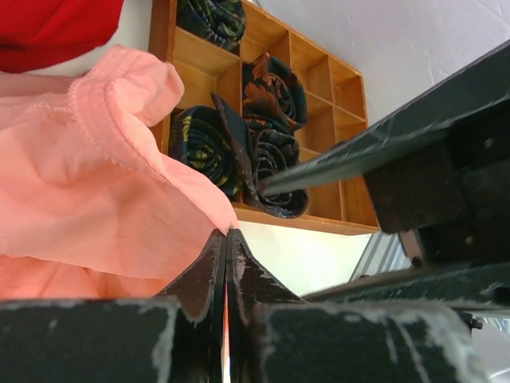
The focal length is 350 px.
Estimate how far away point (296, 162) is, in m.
0.38
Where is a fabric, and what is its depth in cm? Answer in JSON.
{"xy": [213, 19], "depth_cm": 35.1}
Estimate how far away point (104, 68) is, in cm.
18.5
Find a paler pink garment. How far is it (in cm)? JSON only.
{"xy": [44, 207], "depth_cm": 18.2}
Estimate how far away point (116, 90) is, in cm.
14.8
